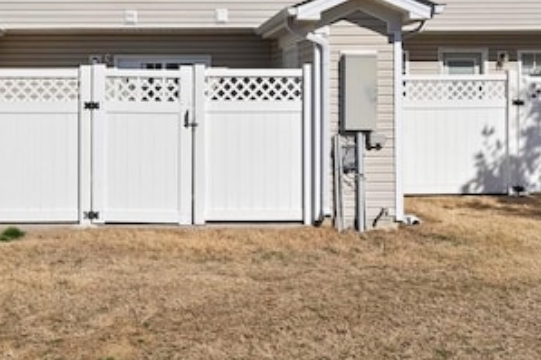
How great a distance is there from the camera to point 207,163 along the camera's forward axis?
7.19m

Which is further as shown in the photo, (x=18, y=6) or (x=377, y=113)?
(x=18, y=6)

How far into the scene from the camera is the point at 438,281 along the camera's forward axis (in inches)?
233

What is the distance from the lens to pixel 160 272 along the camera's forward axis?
19.0 ft

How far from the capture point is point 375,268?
623cm

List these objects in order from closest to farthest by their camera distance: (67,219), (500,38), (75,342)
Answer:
(75,342), (67,219), (500,38)

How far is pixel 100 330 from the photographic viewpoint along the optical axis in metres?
4.42

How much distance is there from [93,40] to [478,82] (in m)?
6.54

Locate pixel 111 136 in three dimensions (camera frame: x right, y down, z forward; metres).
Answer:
(-1.75, -0.47, 6.96)

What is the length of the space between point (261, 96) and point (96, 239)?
2385mm

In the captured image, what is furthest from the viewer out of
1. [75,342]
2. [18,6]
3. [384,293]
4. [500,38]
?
[500,38]

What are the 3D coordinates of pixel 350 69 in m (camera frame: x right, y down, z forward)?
(0.85, -1.21, 7.22)

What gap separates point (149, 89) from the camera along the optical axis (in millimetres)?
7018

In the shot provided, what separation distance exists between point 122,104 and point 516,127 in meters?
6.23

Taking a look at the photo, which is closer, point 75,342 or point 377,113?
point 75,342

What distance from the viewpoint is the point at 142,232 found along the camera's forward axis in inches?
277

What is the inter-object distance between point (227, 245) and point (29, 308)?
7.91 feet

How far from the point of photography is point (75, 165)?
6.97 metres

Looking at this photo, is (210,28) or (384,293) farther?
(210,28)

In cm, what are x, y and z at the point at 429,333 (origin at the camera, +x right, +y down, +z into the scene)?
(101, 99, 469)

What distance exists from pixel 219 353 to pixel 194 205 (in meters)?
3.21

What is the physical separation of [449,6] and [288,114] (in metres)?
7.06

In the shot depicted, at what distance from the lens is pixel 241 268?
603 centimetres
